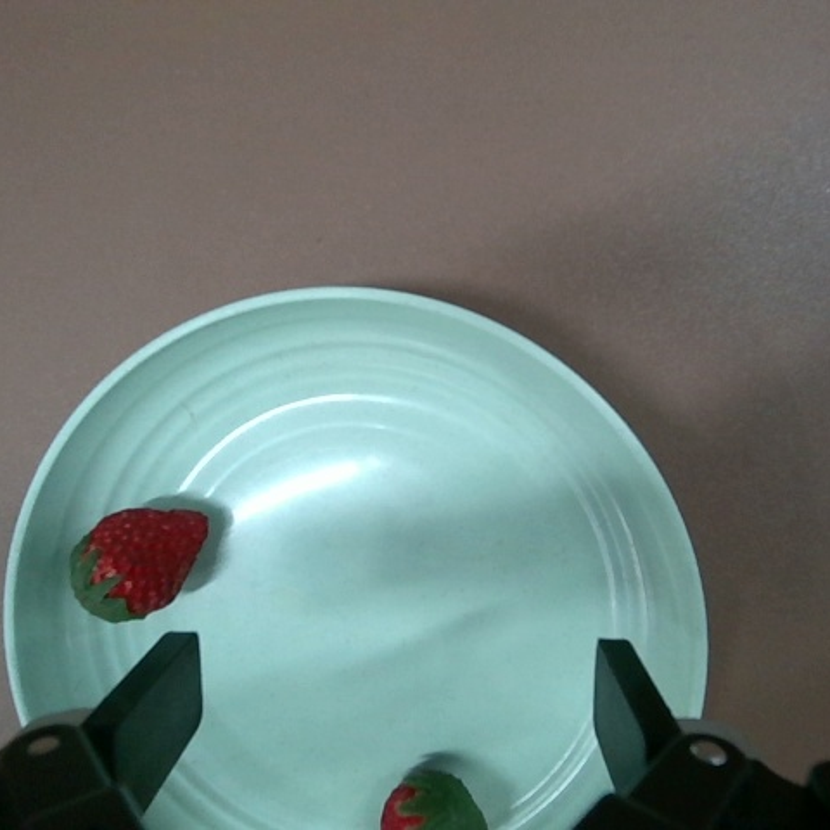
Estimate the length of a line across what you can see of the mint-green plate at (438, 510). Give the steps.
True size ≈ 19.1 cm
Edge pixels: (9, 559), (694, 559)
Size in pixels = 694 - 9 = 685 px
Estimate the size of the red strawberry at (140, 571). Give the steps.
True size ≈ 3.1 cm
Edge pixels: (140, 509), (140, 618)
Size in pixels = 618 - 509 = 109 px
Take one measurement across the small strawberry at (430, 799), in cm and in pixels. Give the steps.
True size ≈ 2.5 cm
Edge pixels: (388, 799), (472, 799)
Size in pixels = 472 - 388 = 84 px
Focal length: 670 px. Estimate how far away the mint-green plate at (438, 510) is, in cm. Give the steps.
Depth = focal length × true size / size in pixels = 670 × 19.1 / 685 = 18.7 cm
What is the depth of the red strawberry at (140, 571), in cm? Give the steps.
Depth = focal length × true size / size in pixels = 670 × 3.1 / 109 = 19.1 cm
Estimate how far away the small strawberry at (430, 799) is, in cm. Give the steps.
Depth = focal length × true size / size in pixels = 670 × 2.5 / 84 = 19.9 cm
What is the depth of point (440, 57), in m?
0.196
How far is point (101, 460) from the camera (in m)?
0.197
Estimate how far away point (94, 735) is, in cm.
11.3
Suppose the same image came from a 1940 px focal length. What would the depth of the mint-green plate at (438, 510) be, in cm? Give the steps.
Depth = focal length × true size / size in pixels = 1940 × 19.1 / 685 = 54.1 cm
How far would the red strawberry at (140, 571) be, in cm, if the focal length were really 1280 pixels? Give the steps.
Depth = focal length × true size / size in pixels = 1280 × 3.1 / 109 = 36.4 cm
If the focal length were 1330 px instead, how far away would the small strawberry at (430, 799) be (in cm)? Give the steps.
Depth = focal length × true size / size in pixels = 1330 × 2.5 / 84 = 39.6 cm
